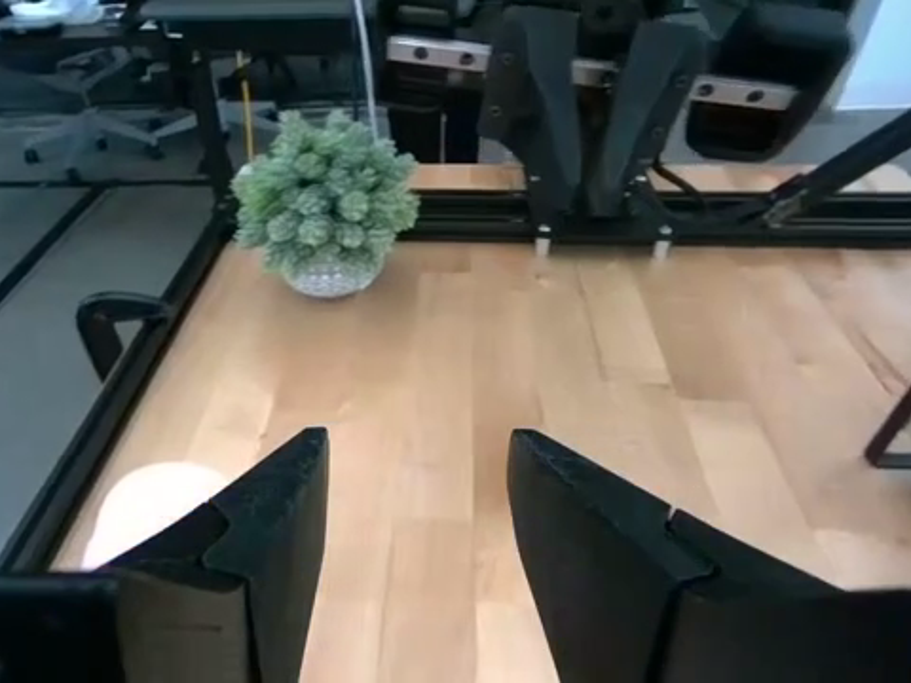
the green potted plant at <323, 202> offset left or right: left by 4.3 cm
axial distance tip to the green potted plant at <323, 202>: 36.0 cm
